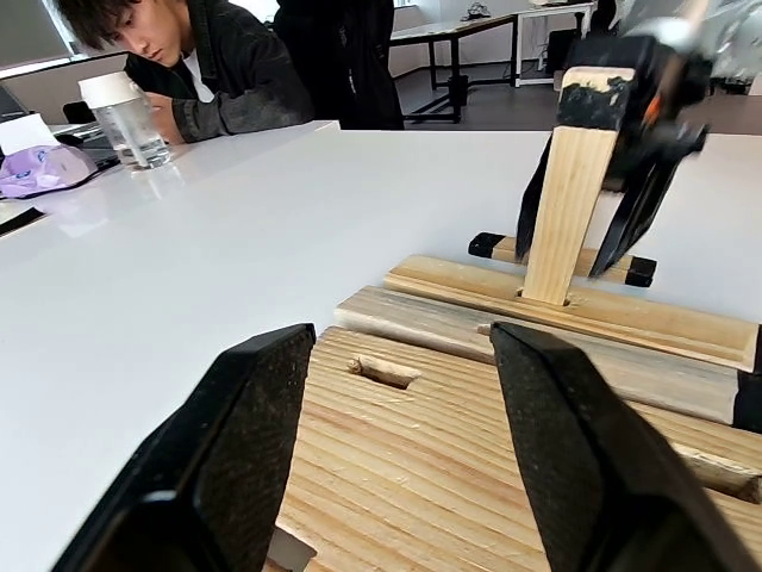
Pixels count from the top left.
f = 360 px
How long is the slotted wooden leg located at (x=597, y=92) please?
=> About 4.8 in.
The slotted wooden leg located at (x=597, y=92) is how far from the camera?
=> The depth is 6.3 in.
